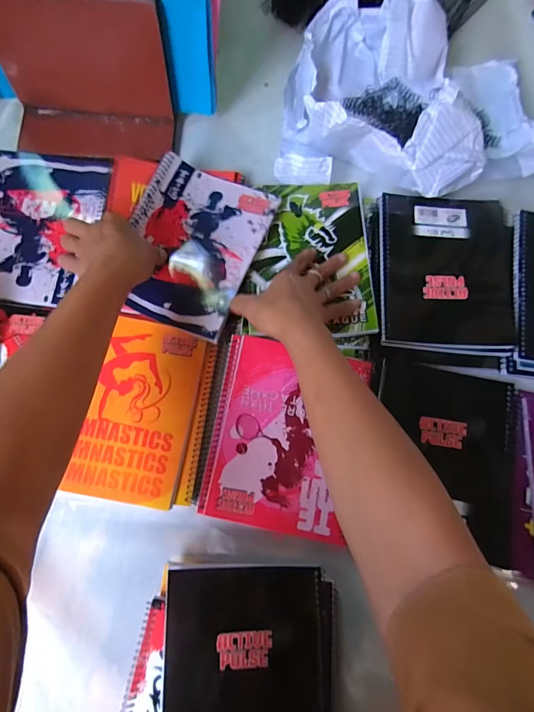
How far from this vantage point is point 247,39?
1.977ft

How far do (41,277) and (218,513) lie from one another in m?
0.336

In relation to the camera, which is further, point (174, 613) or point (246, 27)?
point (246, 27)

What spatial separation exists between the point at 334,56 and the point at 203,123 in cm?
19.5

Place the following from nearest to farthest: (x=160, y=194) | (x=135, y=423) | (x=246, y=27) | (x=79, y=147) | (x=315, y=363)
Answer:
(x=315, y=363) → (x=135, y=423) → (x=160, y=194) → (x=79, y=147) → (x=246, y=27)

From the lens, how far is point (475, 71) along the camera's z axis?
1.966ft

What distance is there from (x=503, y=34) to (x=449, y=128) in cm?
31.1

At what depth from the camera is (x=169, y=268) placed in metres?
0.455

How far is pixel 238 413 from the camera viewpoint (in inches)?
16.35

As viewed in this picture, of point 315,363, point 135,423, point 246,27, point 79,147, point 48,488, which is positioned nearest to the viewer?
point 48,488

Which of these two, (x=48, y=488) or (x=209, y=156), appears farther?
(x=209, y=156)

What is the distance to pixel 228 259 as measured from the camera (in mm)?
453

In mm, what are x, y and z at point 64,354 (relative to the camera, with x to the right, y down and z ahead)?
(-148, 0, 277)

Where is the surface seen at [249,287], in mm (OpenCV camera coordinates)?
(-20, -76, 449)

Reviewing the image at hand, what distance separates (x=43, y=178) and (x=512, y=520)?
672mm

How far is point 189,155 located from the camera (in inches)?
20.87

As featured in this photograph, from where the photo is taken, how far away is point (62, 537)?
1.222 ft

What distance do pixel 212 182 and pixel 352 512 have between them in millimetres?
412

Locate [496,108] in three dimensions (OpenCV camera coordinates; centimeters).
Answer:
(30.7, -33.0, 56.9)

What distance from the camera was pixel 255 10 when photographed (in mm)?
614

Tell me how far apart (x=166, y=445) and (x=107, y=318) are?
151mm

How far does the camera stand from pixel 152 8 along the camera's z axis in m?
0.421

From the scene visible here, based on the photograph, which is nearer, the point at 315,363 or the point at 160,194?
the point at 315,363
